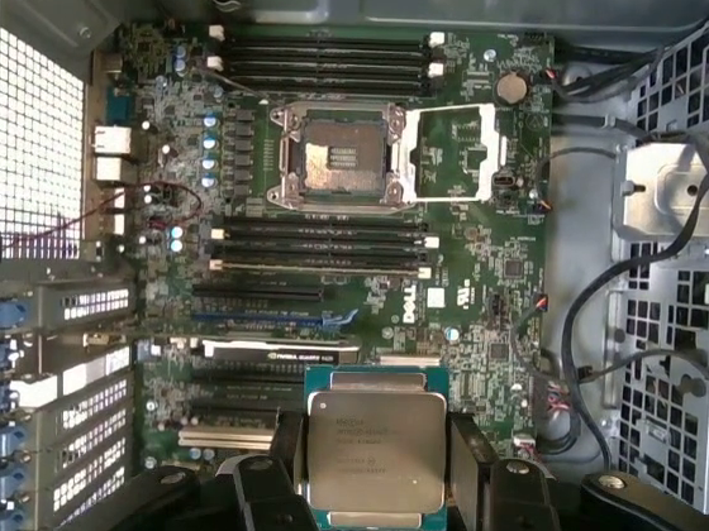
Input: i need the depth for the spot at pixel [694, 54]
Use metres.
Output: 0.31 m
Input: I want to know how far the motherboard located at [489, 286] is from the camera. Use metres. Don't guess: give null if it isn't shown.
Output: 0.35 m
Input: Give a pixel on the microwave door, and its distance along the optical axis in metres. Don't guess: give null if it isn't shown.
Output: null
